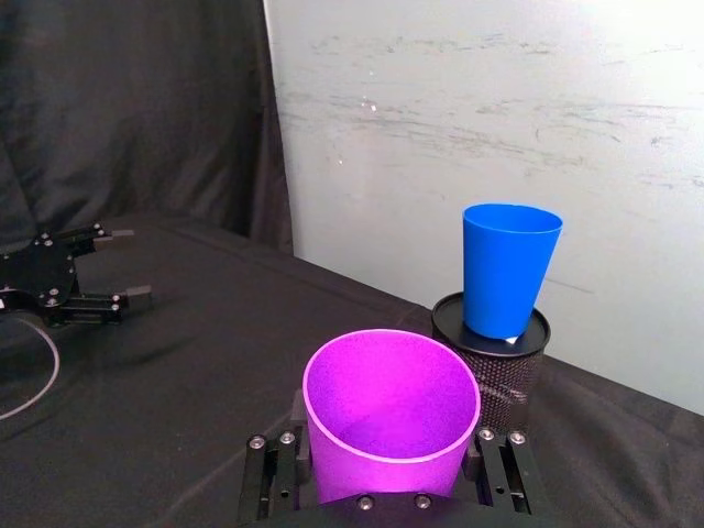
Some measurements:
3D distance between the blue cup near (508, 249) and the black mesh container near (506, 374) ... 8.7 cm.
